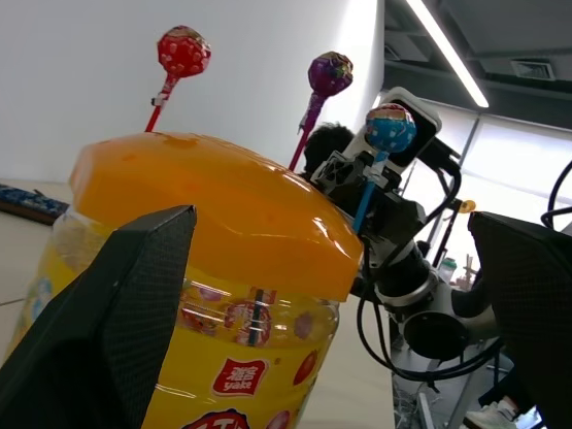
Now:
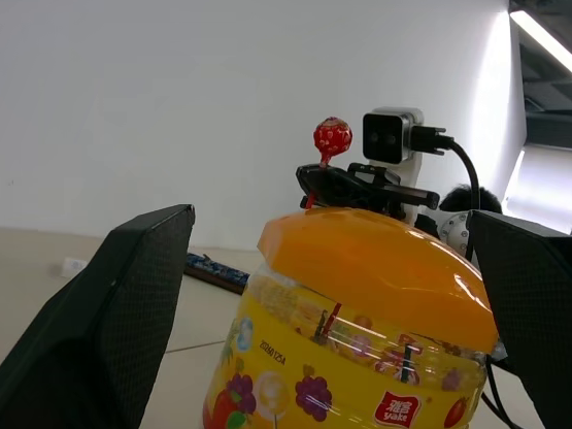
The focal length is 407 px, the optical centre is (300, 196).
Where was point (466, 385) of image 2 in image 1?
[319, 336]
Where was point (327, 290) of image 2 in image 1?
hidden
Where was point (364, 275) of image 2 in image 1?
[202, 220]
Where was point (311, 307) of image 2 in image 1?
hidden
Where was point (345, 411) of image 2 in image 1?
[178, 388]
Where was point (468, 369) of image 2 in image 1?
[321, 319]
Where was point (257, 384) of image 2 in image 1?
hidden
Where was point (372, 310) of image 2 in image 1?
[212, 263]
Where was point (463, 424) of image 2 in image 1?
[313, 375]
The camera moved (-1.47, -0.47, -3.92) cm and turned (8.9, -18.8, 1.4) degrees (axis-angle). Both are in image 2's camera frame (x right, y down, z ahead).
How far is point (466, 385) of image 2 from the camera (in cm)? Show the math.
In image 1: (319, 336)
Lens distortion: small
Corrected for the turn = (319, 336) rotated by (-8.9, 18.8, -1.4) degrees = (472, 424)
Shift in y = 424 − 385 = 39 px
Pixels from centre = 424 − 196 = 228 px
Depth = (focal length × move down − pixels from centre × move ahead) / shift = (407 × (-0.47) − 228 × (-3.92)) / 39 = (-191.29 − (-893.76)) / 39 = 702.47 / 39 = 18.0 cm
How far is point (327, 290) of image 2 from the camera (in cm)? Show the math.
In image 1: hidden, so can't triangulate
Depth by eye ≈ 18.1 cm
